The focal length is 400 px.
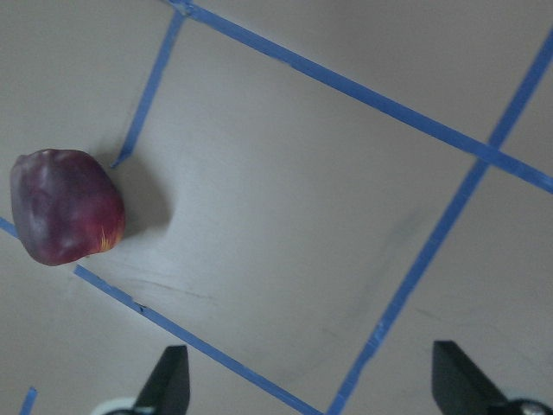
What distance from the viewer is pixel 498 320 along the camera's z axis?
283 mm

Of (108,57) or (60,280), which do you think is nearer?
(108,57)

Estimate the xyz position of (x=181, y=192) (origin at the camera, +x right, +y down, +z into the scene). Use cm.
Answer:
(-7.7, -1.2, 32.3)

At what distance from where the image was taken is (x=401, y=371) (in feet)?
0.994

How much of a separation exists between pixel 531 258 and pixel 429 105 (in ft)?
0.409

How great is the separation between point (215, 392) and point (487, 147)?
0.285 meters

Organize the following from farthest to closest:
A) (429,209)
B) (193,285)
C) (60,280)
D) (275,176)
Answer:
1. (60,280)
2. (193,285)
3. (275,176)
4. (429,209)

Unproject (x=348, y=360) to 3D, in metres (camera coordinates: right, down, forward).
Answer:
(0.054, 0.118, 0.311)

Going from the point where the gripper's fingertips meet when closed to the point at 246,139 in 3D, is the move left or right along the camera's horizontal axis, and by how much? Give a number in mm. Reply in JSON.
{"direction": "left", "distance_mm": 36}

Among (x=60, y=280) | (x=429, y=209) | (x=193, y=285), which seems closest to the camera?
(x=429, y=209)

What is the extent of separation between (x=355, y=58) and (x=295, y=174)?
91 mm

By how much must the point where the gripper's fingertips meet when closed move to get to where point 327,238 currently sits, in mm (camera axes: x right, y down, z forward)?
(25, -35, 142)

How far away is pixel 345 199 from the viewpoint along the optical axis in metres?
0.295

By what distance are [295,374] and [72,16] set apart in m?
0.340

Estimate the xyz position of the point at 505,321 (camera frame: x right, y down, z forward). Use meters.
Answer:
(0.160, 0.080, 0.282)

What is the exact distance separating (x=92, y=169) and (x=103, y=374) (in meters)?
0.190

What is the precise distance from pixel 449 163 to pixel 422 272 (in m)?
0.079

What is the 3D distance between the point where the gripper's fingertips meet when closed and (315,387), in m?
0.182

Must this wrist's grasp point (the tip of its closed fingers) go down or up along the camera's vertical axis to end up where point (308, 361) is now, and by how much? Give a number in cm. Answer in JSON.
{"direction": "down", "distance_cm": 6.5}

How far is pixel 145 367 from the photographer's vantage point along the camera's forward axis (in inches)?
13.89

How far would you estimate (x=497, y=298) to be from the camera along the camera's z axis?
0.923 feet

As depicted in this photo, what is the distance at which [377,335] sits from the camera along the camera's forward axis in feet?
0.996

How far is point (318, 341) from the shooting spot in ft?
1.031

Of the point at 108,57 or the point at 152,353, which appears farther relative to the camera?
the point at 152,353

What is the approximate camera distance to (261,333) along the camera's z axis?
0.324 metres

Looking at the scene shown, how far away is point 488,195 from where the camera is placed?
274 millimetres
